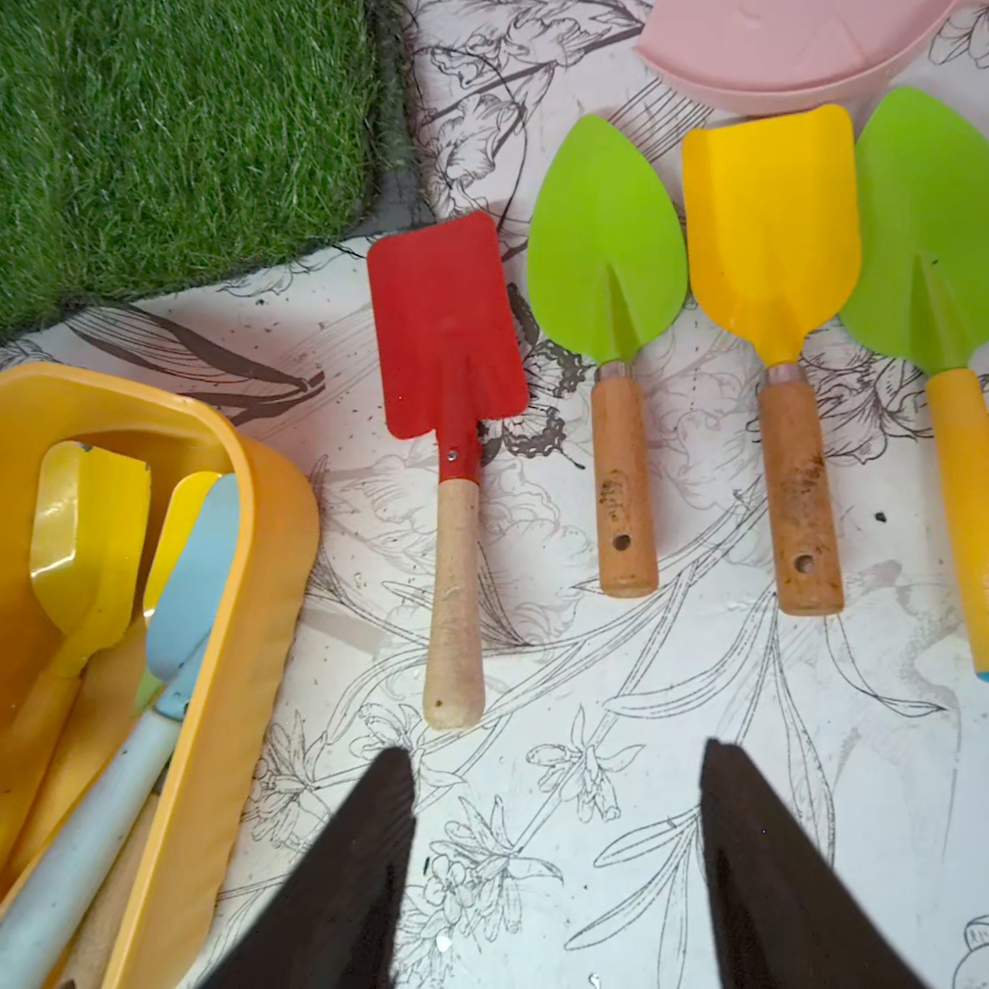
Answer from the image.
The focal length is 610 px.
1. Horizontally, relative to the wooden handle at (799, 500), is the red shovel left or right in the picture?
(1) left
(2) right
(1) left
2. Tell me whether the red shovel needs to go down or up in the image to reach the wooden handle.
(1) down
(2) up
(1) down
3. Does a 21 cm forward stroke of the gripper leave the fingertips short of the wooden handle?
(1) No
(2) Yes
(1) No
